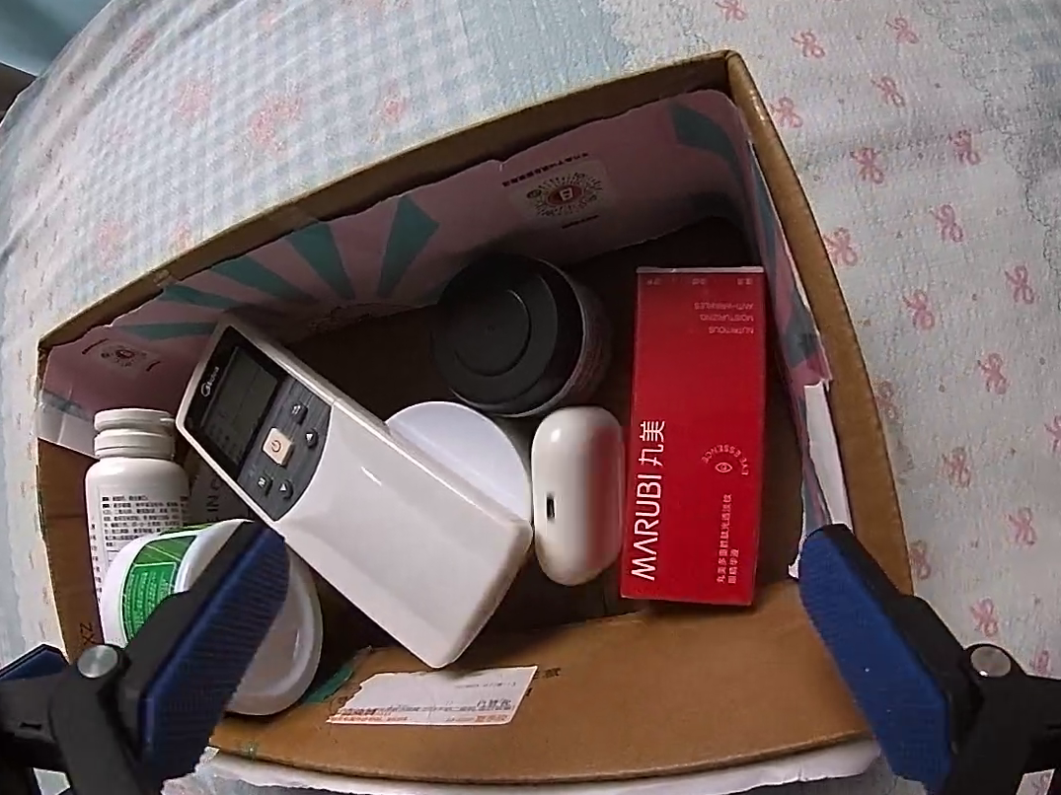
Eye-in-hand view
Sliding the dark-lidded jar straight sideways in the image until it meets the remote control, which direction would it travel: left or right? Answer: left
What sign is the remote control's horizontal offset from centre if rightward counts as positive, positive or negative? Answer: negative
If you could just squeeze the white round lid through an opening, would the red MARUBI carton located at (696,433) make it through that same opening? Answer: no
